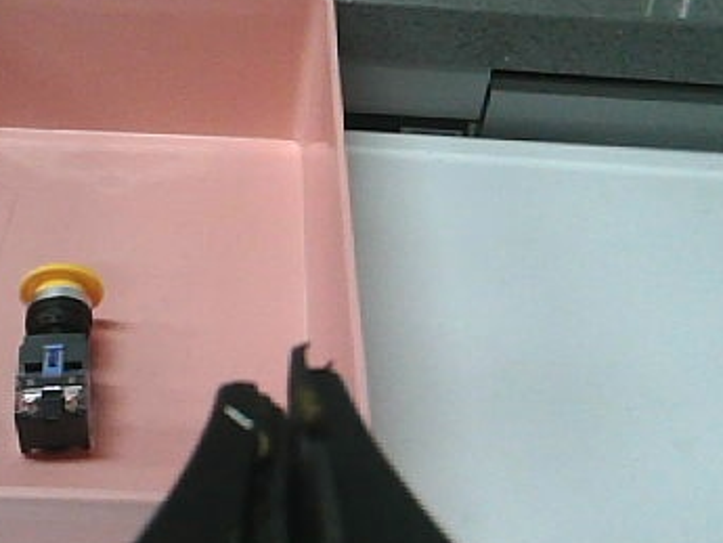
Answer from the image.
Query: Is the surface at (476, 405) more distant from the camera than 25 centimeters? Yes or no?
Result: yes
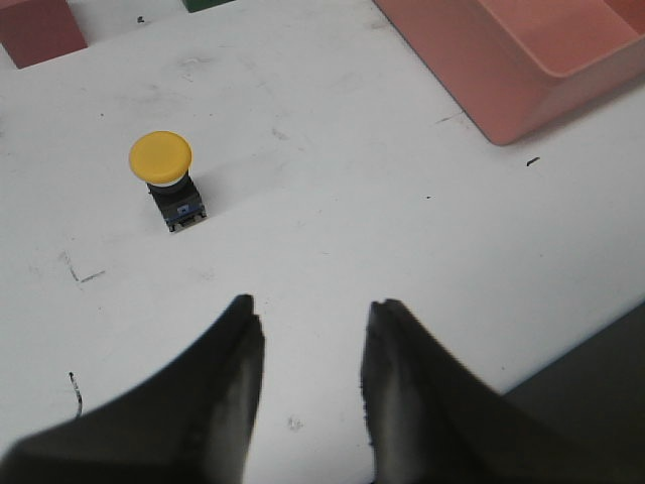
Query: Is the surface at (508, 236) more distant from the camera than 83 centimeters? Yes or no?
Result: no
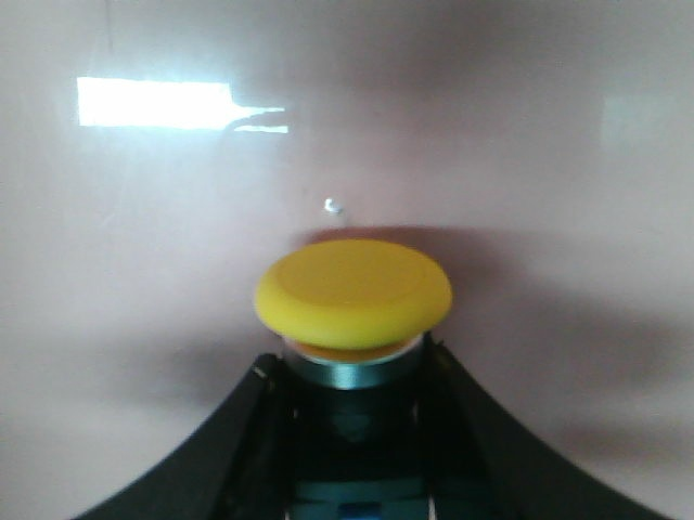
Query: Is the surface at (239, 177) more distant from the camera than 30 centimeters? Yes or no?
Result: no
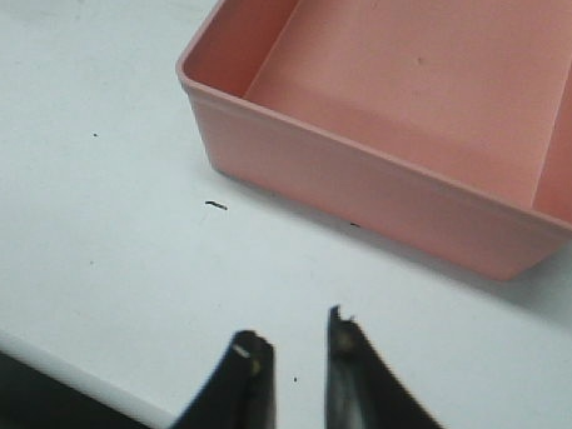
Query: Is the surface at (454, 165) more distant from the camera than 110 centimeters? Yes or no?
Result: no
